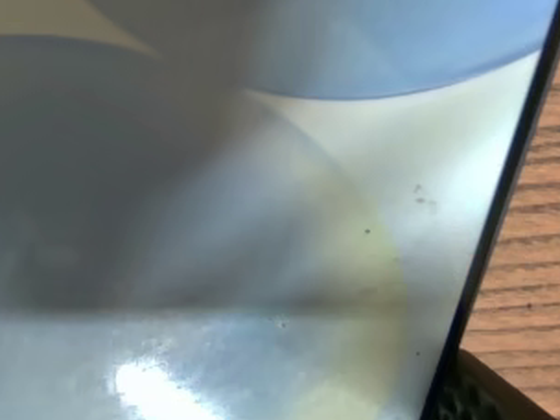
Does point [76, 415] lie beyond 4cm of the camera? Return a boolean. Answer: true
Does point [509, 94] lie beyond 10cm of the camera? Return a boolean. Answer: false
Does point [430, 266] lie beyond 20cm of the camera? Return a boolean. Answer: false
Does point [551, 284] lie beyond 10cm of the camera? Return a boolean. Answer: true
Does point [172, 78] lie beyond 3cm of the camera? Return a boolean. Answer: true
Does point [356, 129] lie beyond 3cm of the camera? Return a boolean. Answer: true
